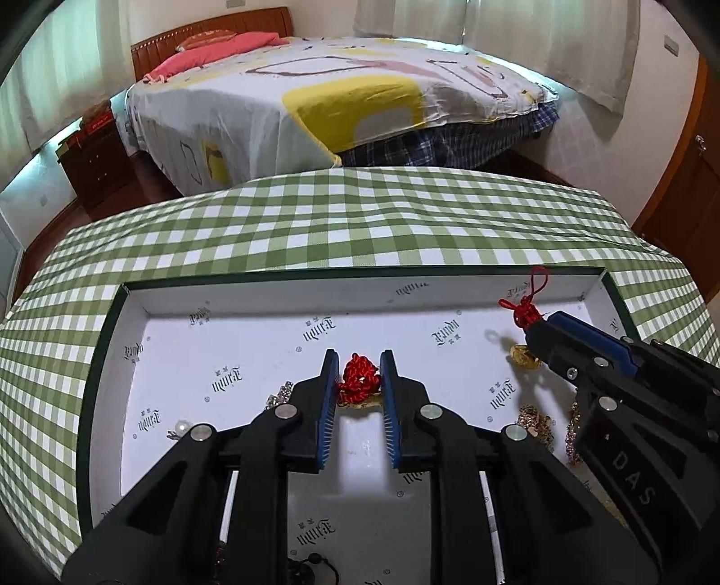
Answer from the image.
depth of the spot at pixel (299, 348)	145 millimeters
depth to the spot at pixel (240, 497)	44 millimeters
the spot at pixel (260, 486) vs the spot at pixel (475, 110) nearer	The spot at pixel (260, 486)
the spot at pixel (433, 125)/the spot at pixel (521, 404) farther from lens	The spot at pixel (433, 125)
